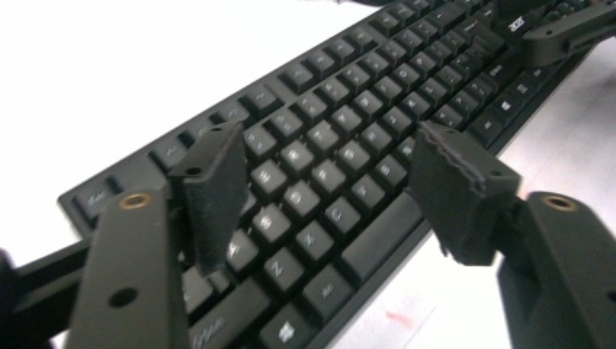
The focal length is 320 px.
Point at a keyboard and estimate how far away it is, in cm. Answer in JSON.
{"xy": [420, 64], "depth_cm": 20.5}
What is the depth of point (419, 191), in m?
0.107
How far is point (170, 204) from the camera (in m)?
0.079
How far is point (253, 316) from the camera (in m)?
0.128
